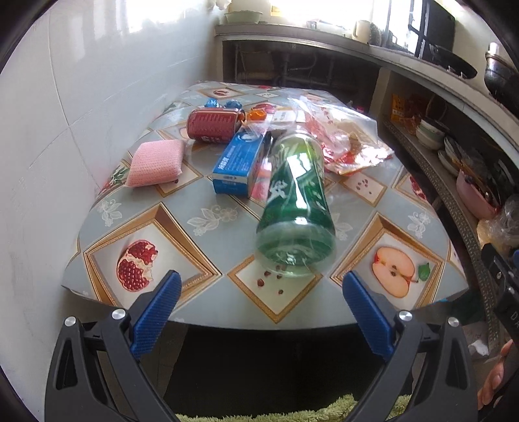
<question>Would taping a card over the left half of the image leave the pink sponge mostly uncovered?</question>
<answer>no</answer>
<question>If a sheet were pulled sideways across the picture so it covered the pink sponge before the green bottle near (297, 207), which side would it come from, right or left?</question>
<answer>left</answer>
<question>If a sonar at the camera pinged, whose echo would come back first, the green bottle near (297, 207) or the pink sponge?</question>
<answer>the green bottle</answer>
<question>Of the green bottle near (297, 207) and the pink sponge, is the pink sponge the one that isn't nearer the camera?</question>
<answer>yes</answer>
